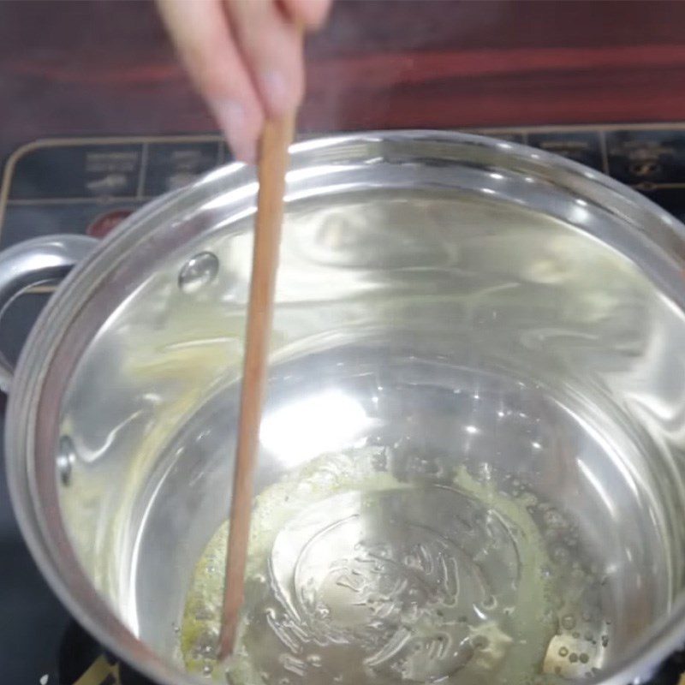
What's the z-distance of the spot at pixel 658,378 from the camera? Report lengths in cm.
Answer: 64.1cm from the camera.
From the camera, how far is the wooden chopstick? Report lengths in cm.
Answer: Its depth is about 49.9cm.
I'd like the distance from the camera to the spot at pixel 126,288. Report lengths in cm.
Answer: The depth is 59.7cm.
Kindly provide the distance between the spot at pixel 658,378 and the wooden chopstick seen at 255,363. Report lengths in cm.
Answer: About 21.2cm.
Report the depth value at the spot at pixel 115,532. Report lengths in cm.
Answer: That's 62.2cm.
How far off is the spot at pixel 648,300 from whoever took this picture? Report lengths in cm.
Answer: The camera is 62.2cm from the spot at pixel 648,300.
How far off is the spot at pixel 648,300 from the spot at pixel 115,532? Report lengths in cm.
Answer: Looks like 23.1cm.
